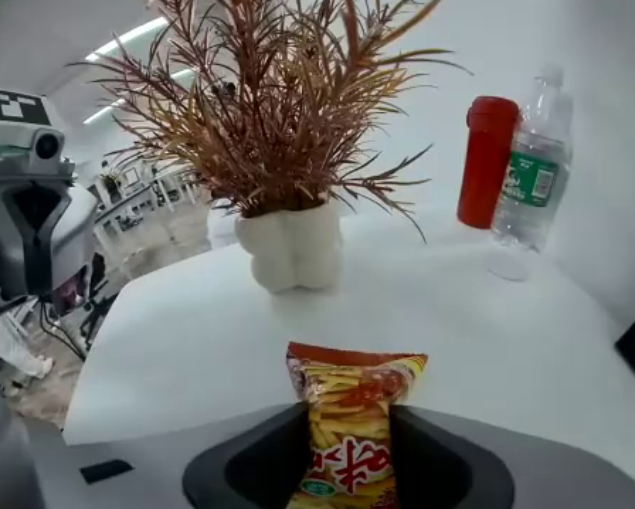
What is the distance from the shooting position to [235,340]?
170 millimetres

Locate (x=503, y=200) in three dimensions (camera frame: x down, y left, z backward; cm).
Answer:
(-8.0, -23.1, -21.4)

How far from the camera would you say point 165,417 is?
0.384 feet

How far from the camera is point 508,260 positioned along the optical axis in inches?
7.89

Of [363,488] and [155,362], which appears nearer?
[363,488]

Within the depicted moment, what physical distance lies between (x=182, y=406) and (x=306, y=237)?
0.164 m

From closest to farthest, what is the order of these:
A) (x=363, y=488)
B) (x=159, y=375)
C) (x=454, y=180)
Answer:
1. (x=363, y=488)
2. (x=159, y=375)
3. (x=454, y=180)

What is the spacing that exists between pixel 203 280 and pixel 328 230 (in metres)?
0.181

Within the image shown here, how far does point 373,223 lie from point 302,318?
196 millimetres

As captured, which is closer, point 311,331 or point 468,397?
point 468,397

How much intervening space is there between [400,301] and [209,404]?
176mm

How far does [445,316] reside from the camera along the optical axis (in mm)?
153

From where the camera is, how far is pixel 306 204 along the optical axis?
17.0 centimetres

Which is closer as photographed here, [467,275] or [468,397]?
[468,397]

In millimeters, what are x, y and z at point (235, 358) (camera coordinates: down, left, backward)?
(80, 68, -155)

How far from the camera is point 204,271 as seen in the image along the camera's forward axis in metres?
0.276

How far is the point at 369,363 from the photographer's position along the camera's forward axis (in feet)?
0.311

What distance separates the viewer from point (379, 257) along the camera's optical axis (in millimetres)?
237

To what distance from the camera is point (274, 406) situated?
0.385 ft

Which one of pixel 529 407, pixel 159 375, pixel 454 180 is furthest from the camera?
pixel 454 180

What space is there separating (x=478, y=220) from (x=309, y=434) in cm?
33.0

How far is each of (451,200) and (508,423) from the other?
0.373 meters

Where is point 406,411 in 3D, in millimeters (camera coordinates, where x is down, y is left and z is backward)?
(66, -37, -70)
